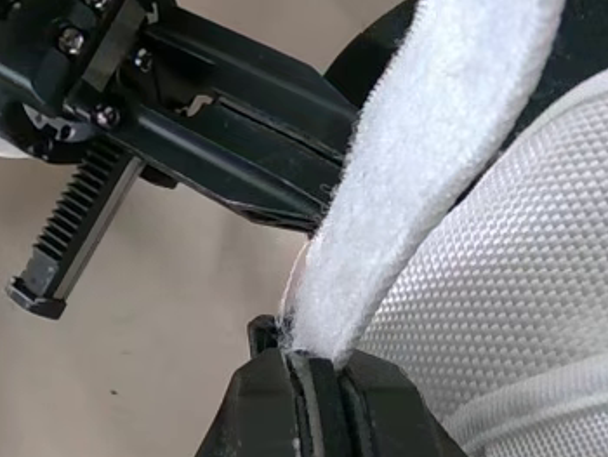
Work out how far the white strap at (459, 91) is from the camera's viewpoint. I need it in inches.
2.6 in
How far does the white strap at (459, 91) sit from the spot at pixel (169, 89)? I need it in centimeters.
9.0 cm
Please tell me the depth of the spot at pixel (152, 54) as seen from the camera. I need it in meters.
0.140 m
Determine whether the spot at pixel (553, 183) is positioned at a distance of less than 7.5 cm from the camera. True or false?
false
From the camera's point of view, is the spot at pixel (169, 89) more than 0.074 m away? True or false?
true
